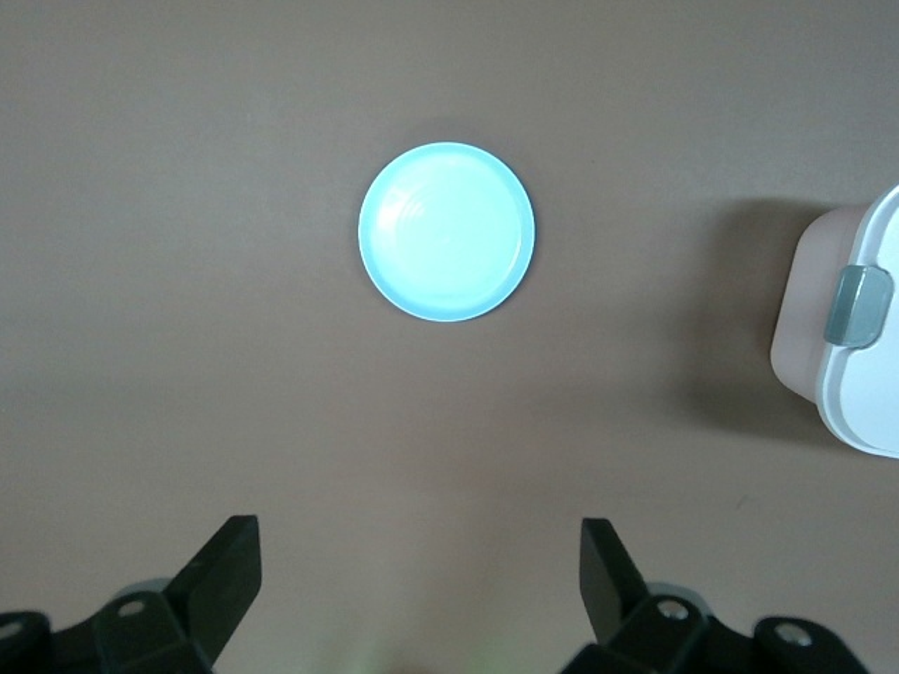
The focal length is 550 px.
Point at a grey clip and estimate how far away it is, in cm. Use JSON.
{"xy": [857, 306], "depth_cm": 42.7}
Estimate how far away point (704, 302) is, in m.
0.59
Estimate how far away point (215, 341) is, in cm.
62.6
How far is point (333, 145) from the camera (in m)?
0.58
